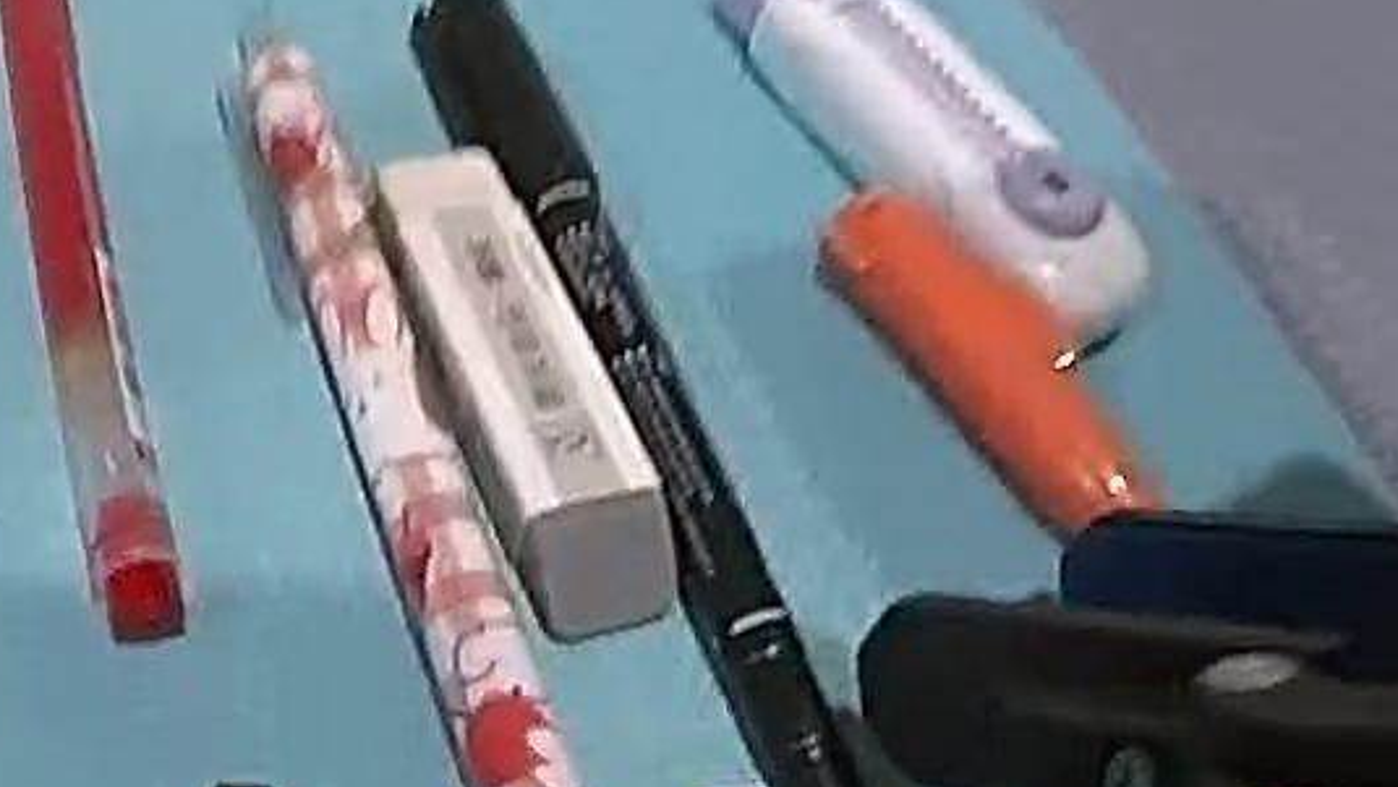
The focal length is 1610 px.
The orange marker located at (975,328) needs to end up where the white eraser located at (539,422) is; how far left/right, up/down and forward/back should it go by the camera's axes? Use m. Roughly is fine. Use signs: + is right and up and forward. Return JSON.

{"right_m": -0.06, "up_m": -0.01, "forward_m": -0.02}

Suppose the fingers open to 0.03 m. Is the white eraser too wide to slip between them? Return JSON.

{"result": false}

